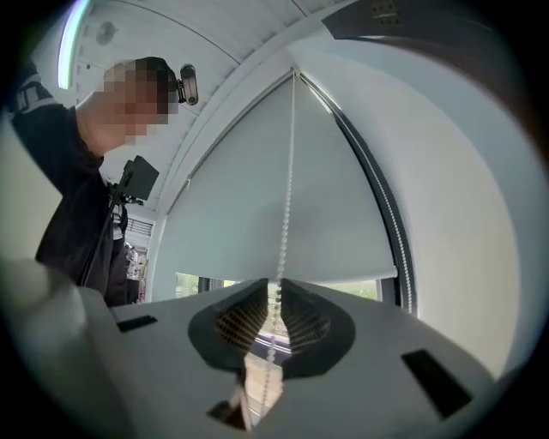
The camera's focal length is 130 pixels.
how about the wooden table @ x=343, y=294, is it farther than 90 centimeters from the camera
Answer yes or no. Not in view.
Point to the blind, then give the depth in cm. x=256, y=214, 53 centimeters
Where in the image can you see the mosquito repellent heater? Not in frame.
